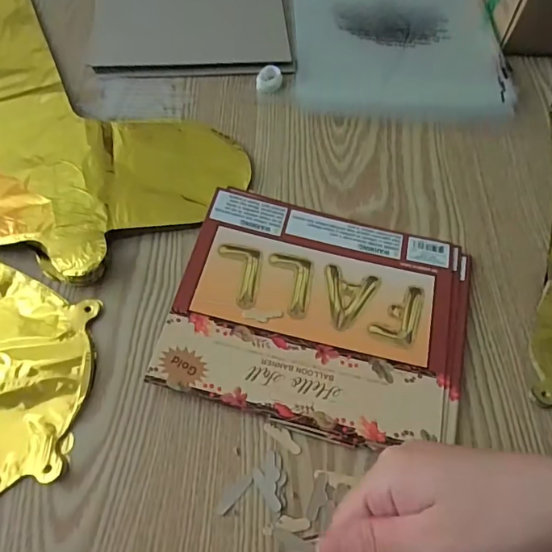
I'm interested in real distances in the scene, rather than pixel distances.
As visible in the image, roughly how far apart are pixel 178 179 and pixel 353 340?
7.93 inches

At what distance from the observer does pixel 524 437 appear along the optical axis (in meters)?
0.32

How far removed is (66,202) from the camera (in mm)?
383

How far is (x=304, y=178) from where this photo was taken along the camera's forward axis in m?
0.42

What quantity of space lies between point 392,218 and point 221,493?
0.25 meters

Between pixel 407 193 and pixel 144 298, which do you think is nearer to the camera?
pixel 144 298

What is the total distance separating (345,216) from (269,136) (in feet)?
0.36

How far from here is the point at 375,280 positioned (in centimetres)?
36.0

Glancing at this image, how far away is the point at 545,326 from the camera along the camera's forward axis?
1.165 ft

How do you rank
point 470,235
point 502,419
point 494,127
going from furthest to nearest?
1. point 494,127
2. point 470,235
3. point 502,419

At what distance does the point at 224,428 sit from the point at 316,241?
0.15 metres

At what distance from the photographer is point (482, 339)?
35.2cm

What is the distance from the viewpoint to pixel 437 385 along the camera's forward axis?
32.2 centimetres

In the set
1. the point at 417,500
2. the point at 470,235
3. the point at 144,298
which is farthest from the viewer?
the point at 470,235

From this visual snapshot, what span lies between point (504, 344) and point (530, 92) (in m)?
0.29

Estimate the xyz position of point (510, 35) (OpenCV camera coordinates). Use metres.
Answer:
(0.239, -0.245, 0.492)

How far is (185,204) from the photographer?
39.8 centimetres

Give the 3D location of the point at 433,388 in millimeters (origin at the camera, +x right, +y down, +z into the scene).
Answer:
(105, 75, 321)

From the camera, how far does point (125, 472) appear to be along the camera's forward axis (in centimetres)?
29.9

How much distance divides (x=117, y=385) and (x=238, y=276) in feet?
0.37

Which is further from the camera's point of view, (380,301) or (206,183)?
(206,183)

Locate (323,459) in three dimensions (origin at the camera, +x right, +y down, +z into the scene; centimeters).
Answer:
(3.0, 11.6, 30.6)
